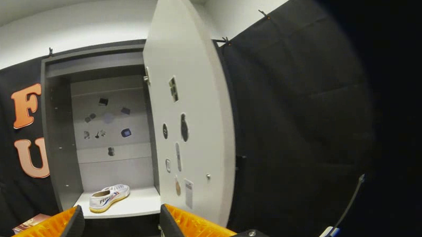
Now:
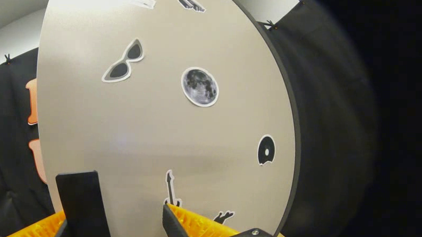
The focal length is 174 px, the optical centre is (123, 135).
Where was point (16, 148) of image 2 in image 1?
[4, 147]
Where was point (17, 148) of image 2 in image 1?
[4, 147]
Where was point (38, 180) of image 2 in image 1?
[21, 172]
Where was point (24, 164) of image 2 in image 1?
[10, 159]
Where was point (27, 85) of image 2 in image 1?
[13, 96]
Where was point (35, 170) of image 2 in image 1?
[19, 165]
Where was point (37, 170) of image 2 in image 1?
[21, 165]
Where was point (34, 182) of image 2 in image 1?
[18, 174]
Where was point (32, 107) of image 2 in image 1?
[16, 114]
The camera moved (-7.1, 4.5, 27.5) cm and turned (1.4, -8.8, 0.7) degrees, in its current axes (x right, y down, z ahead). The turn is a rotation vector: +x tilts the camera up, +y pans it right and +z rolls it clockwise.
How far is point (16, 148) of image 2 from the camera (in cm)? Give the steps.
Match in image 1: (4, 147)
Lens distortion: too large to triangulate
Depth by eye ≈ 81.5 cm
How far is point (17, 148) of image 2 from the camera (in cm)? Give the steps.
Match in image 1: (4, 147)
Lens distortion: too large to triangulate
Depth by eye ≈ 81.5 cm
